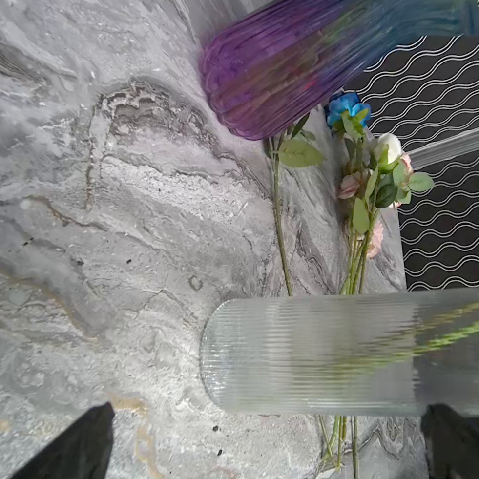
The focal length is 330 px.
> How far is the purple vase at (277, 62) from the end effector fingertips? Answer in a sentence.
Right now, the purple vase at (277, 62) is 26.4 centimeters from the gripper tips.
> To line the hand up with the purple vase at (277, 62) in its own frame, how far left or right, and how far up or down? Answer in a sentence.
The in-plane displacement from the gripper axis to the purple vase at (277, 62) amounts to 0.9 centimeters to the right and 8.5 centimeters up.
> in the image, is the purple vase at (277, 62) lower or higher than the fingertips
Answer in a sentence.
In the image, the purple vase at (277, 62) appears higher than the fingertips.
